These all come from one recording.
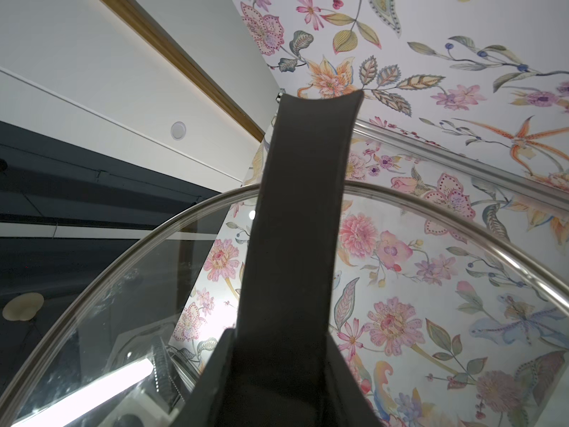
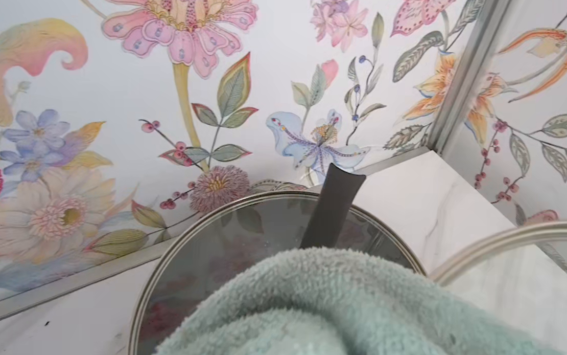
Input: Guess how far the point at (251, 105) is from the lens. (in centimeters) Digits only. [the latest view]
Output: 47.2
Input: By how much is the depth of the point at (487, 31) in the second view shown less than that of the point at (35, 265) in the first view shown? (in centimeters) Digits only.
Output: 119.5
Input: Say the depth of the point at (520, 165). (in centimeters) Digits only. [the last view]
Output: 56.9
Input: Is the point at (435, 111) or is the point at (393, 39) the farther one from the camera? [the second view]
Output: point at (435, 111)
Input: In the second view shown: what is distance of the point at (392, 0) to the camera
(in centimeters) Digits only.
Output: 46.1
